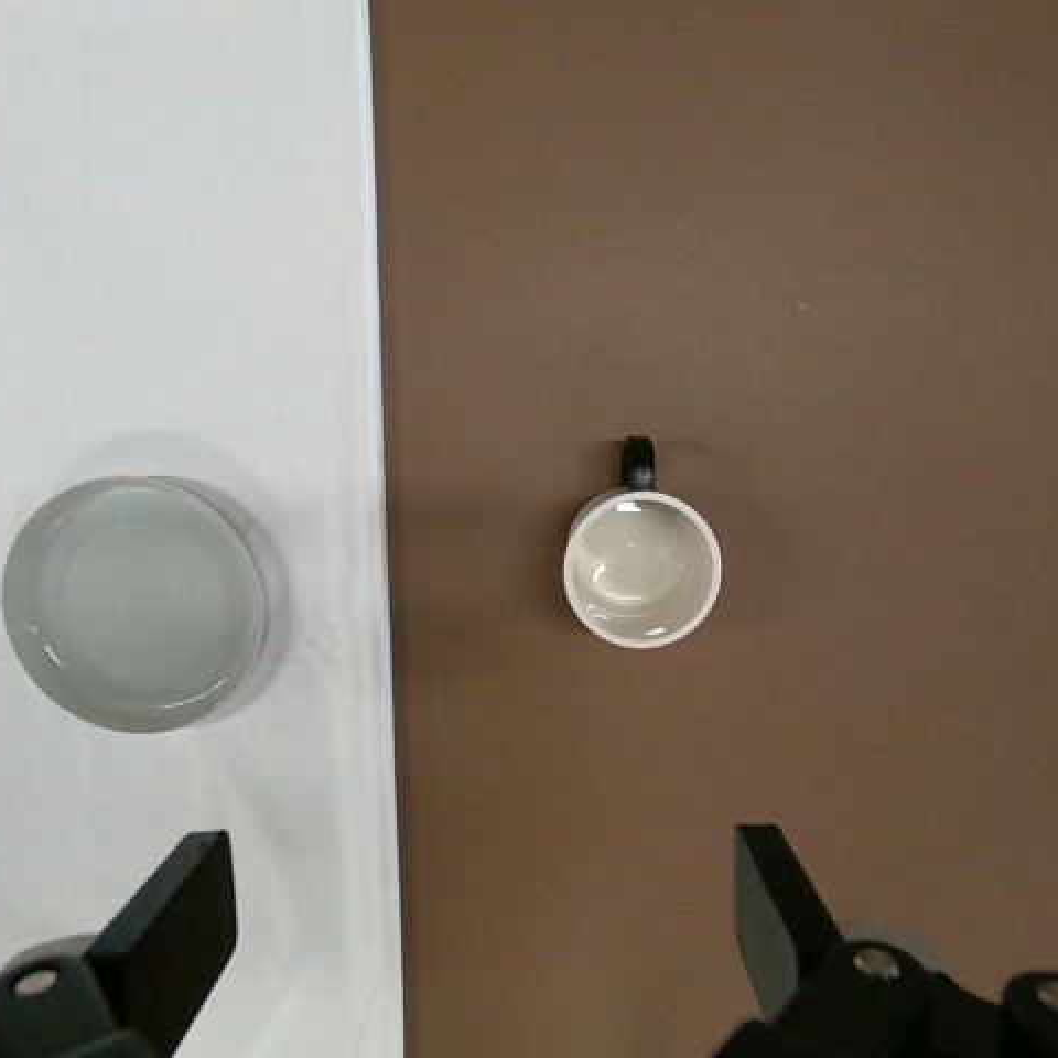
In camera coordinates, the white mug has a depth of 0.587 m.
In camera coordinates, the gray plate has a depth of 0.601 m.
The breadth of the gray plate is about 0.185 m.
